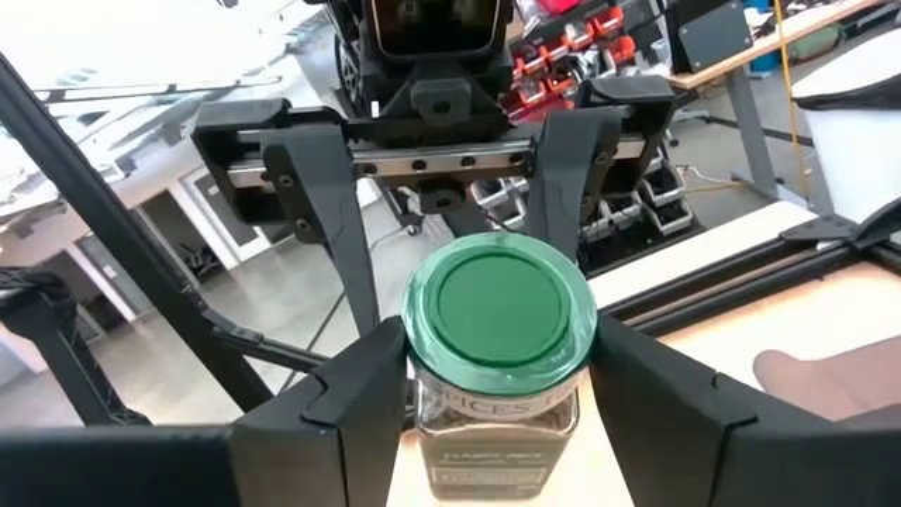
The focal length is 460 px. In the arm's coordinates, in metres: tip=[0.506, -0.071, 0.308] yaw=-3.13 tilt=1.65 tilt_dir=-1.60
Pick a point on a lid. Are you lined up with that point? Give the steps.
Lid: at (496, 313)
Going straight down, the gripper lands at: (496, 333)
Gap right in the picture ~ 0.003 m
Gap up in the picture ~ -0.007 m (as if seen from straight overhead; perspective puts the point's pixel above the landing spot)
Picture right, in the arm's axes = (cos(yaw), sin(yaw)) = (cos(-3.13), sin(-3.13)) = (-1.000, -0.012)
Picture up, in the arm's axes = (-sin(yaw), cos(yaw)) = (0.012, -1.000)
Move = gap right * picture right + gap up * picture up = 0.003 * (-1.000, -0.012) + (-0.007) * (0.012, -1.000) = (-0.003, 0.007) m
Goal = tip + move = (0.506, -0.071) + (-0.003, 0.007) = (0.503, -0.064) m
Distance to move = sqrt((-0.003)**2 + 0.007**2) = 0.008 m
Lined up (within 0.02 m)? 0.008 < 0.02, so yes
